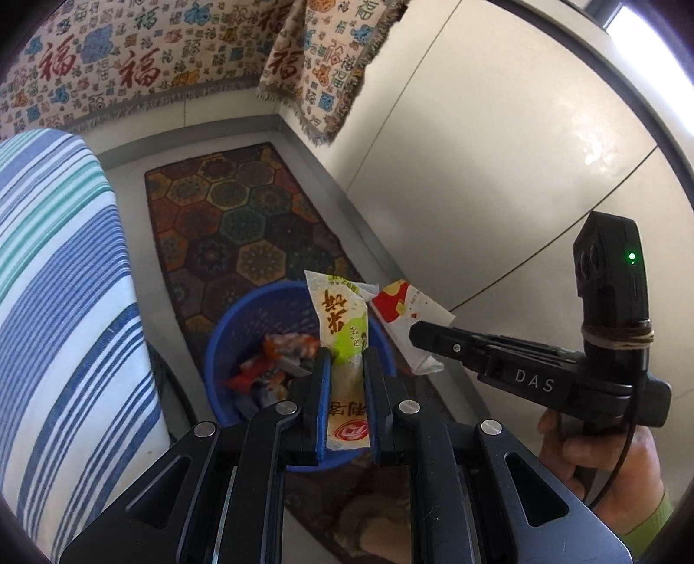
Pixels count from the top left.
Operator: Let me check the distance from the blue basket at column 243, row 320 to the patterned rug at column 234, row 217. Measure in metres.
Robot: 0.421 metres
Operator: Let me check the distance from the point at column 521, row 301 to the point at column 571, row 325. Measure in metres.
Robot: 0.111 metres
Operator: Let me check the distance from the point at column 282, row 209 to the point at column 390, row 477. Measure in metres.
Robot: 0.747 metres
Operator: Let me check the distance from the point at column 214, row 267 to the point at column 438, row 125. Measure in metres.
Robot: 0.575 metres
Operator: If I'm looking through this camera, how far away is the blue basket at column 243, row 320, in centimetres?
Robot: 36.0 centimetres
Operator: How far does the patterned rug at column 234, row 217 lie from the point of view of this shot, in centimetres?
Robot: 66.9 centimetres
